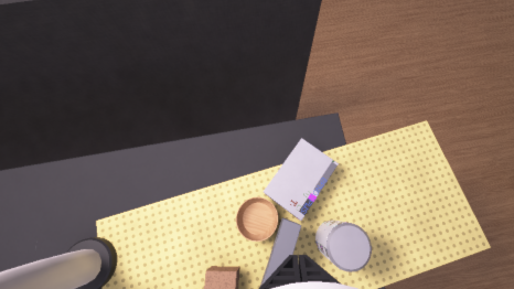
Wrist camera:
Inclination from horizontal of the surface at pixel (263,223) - 1°
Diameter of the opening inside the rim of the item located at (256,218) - 2.9 inches
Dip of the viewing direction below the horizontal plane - 76°
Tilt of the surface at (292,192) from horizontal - 0°
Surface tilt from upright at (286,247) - 90°
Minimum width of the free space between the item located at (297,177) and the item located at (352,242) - 1.4 inches
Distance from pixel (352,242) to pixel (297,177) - 5.8 inches
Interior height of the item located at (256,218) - 1.1 inches
